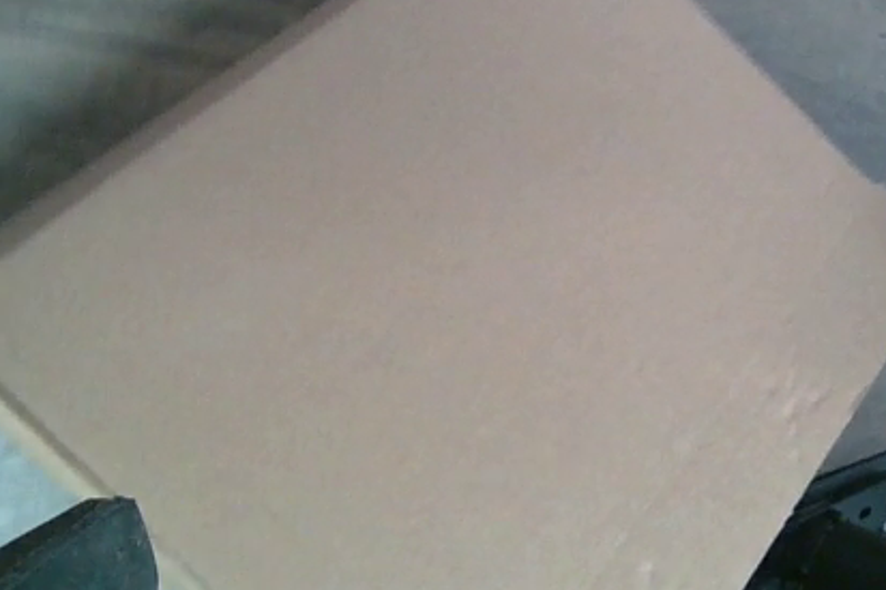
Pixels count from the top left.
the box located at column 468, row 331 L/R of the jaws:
left
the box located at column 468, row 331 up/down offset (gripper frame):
down: 2.7cm
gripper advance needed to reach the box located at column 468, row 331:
9.0cm
